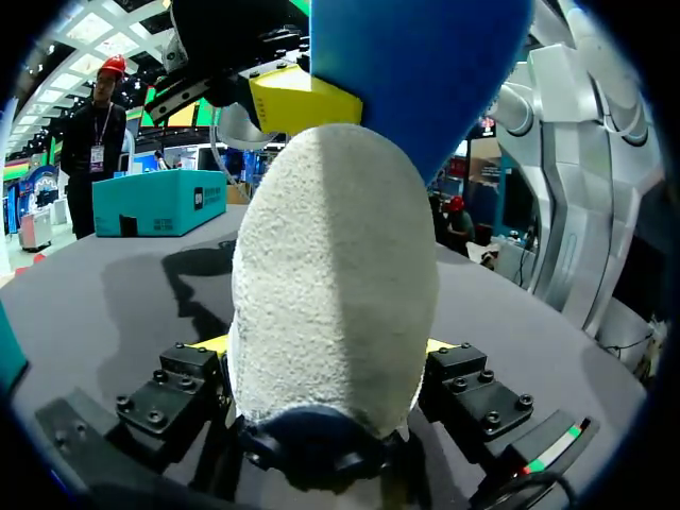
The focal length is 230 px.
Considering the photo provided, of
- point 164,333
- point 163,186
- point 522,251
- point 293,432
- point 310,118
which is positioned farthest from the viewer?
point 522,251

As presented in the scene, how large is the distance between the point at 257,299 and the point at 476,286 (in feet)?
1.115

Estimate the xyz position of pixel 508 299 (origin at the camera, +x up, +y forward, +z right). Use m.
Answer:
(-0.066, 0.250, 0.257)

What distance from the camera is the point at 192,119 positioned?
13.128ft

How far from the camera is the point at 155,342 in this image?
0.403 ft

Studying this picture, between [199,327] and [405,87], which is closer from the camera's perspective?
[405,87]

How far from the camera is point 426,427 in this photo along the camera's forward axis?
3.38 inches

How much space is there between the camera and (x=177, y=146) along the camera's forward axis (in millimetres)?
4069

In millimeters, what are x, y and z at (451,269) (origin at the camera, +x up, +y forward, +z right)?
(-27, 357, 208)

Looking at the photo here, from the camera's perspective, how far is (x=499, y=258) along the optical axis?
986 millimetres

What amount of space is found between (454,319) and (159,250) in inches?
17.52

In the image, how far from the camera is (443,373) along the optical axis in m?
0.061

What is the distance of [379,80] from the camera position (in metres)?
0.047

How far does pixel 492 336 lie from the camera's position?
16.9 centimetres

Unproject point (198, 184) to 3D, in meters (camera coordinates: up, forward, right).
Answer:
(0.167, 0.452, -0.322)

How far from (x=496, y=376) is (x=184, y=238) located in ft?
1.692

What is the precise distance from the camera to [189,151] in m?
4.122

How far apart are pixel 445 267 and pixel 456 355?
338mm

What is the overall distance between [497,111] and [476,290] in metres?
0.461

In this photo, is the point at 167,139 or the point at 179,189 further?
the point at 167,139

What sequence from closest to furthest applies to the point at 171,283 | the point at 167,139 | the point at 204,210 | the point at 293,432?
1. the point at 293,432
2. the point at 171,283
3. the point at 204,210
4. the point at 167,139

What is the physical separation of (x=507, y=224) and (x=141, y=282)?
158.1cm

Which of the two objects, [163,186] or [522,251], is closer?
[163,186]
